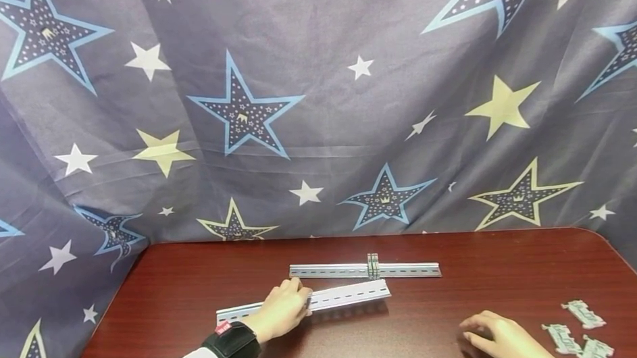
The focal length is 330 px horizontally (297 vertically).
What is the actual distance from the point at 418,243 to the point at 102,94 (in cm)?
68.7

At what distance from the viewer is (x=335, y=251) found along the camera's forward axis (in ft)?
2.429

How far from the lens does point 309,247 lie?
0.756m

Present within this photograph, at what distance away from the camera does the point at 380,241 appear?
754mm

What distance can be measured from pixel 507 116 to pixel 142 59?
57.2 centimetres

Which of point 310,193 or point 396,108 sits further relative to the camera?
point 310,193

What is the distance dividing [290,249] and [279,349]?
9.84 inches

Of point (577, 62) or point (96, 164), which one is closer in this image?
point (577, 62)

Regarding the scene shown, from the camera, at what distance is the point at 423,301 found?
1.986 feet

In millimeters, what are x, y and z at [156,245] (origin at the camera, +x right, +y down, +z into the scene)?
(-400, 184, 779)

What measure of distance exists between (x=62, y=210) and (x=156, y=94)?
0.857 ft

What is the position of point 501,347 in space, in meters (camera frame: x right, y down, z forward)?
(0.237, 0.244, 0.438)

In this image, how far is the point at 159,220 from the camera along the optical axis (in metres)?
0.742

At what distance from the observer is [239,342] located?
392mm

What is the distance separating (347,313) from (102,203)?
53.1 cm

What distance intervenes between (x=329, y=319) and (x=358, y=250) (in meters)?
0.200

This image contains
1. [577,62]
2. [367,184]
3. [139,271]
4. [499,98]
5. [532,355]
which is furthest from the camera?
[139,271]

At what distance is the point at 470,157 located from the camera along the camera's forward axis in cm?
61.8

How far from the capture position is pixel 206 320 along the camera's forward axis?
60.7 cm

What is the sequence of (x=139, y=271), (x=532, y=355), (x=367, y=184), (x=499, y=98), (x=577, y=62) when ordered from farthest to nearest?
(x=139, y=271) > (x=367, y=184) > (x=499, y=98) > (x=577, y=62) > (x=532, y=355)

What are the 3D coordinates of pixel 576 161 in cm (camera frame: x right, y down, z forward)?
(45.2, -3.2, 62.3)

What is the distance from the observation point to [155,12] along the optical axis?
0.451 metres

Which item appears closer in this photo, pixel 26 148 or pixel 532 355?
pixel 532 355
